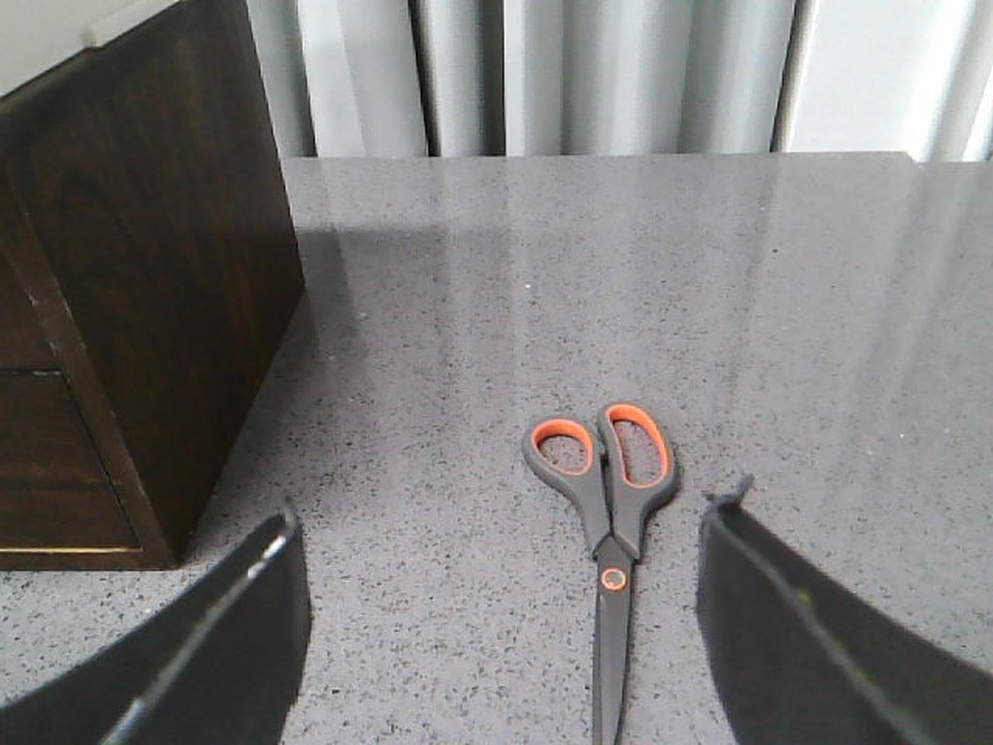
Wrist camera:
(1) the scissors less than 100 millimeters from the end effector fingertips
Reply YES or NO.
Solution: NO
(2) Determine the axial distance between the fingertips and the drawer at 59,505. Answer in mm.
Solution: 184 millimeters
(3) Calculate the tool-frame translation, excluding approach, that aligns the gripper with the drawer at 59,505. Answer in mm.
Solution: 184 millimeters to the left and 101 millimeters down
